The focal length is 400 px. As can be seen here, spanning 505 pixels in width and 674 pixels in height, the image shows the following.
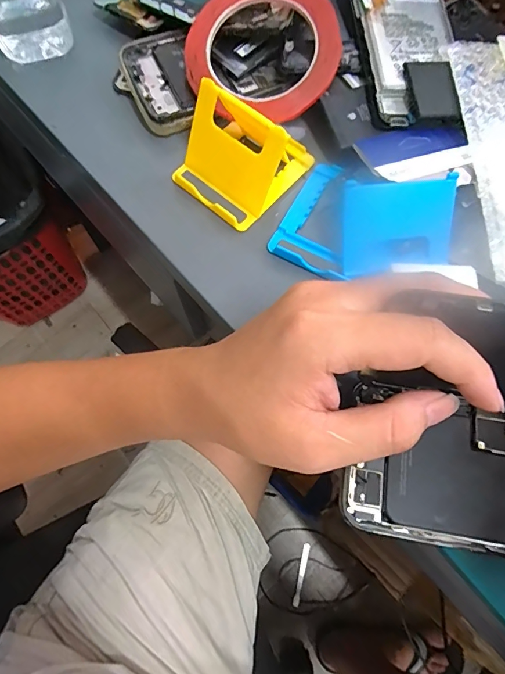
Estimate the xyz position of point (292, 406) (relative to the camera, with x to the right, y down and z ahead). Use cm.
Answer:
(1.7, 3.0, 17.4)

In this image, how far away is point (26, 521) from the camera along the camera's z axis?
0.504m

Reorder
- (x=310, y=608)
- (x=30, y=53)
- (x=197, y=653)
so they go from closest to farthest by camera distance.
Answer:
1. (x=30, y=53)
2. (x=197, y=653)
3. (x=310, y=608)

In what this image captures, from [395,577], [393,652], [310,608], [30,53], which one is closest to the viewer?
[30,53]

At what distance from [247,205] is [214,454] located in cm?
28.7

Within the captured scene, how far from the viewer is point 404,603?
0.806m

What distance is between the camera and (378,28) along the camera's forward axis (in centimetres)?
28.9

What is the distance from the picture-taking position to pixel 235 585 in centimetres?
44.0

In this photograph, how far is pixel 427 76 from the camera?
0.919ft

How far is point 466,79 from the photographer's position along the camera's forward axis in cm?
27.5

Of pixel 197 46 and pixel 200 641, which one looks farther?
pixel 200 641

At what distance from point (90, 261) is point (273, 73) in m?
0.899

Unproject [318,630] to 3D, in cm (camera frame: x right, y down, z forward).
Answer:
(13.1, 58.1, 80.3)

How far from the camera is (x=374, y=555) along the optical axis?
1.933ft

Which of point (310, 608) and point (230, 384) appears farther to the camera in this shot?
point (310, 608)

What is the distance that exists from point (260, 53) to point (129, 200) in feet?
0.504

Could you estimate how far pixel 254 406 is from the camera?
7.14 inches

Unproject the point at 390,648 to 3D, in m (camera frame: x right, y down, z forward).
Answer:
(0.257, 0.577, 0.750)

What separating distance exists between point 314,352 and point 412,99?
221 mm

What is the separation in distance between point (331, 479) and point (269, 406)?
576 mm

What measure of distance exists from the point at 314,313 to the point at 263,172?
13.8 cm

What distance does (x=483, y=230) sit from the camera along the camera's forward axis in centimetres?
25.9

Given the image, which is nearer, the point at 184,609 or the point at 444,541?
the point at 444,541
